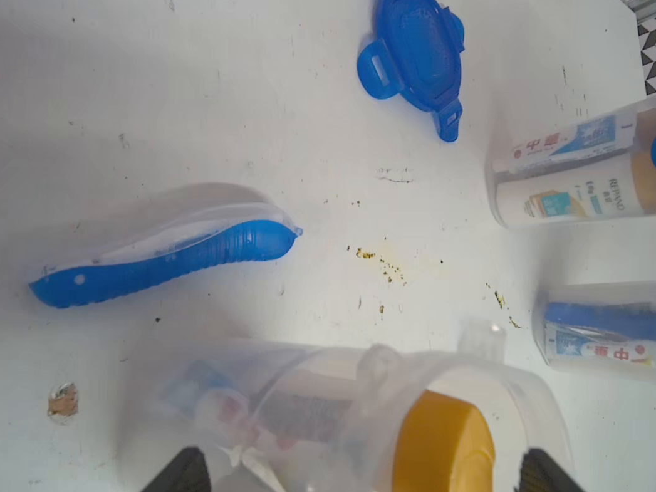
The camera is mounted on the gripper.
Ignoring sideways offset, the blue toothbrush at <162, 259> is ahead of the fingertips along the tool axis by 9 centimeters.
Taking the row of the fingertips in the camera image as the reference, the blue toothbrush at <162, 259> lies above it.
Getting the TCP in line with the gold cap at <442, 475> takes 2 centimeters to the right and 1 centimeter down.
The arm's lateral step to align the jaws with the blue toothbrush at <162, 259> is 8 centimeters to the left.
